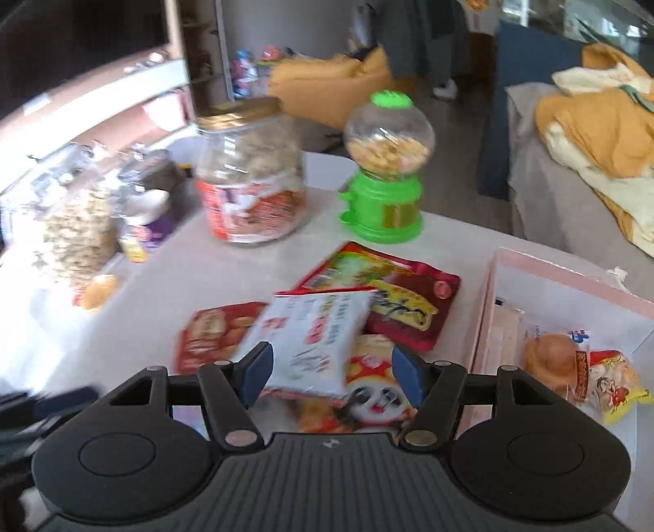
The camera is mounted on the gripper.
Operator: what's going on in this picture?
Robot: a black gripper is in front of a white table with snack packets, jars of food, a green dispenser and an open box holding more snacks.
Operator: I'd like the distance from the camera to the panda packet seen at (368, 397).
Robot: approximately 16.6cm
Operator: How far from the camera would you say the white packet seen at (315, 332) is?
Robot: approximately 19.2cm
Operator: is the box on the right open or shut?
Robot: it's open, with packaged snacks visible inside.
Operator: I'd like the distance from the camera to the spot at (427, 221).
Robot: approximately 34.1cm
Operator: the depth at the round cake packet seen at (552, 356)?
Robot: approximately 18.1cm
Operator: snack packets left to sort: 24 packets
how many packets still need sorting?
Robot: 24 packets
